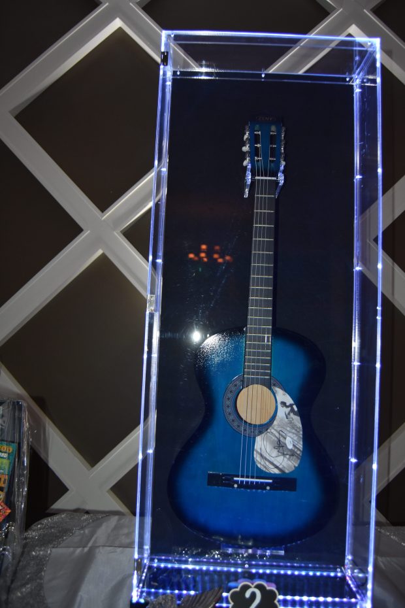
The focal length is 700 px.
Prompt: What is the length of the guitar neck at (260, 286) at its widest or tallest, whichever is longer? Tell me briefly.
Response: Somewhere around 1.4 feet.

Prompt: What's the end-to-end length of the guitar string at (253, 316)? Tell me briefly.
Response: I'd guess 2.4 feet.

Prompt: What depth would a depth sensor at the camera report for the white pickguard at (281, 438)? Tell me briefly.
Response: It's about 4.7 feet away.

